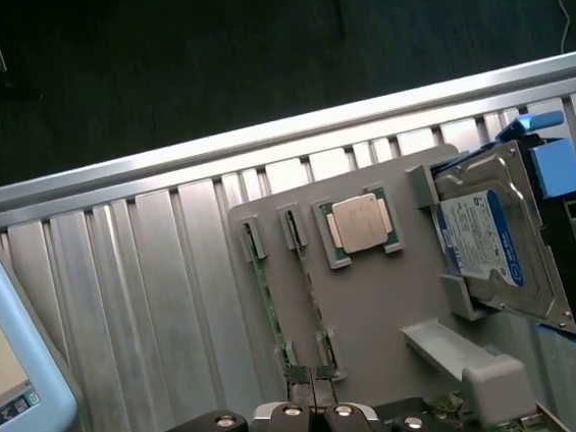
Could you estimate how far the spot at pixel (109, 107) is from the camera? 1237 mm
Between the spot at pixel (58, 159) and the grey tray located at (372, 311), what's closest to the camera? The grey tray located at (372, 311)
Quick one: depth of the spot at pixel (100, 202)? 358 mm
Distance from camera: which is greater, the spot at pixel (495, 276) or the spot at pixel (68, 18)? The spot at pixel (68, 18)
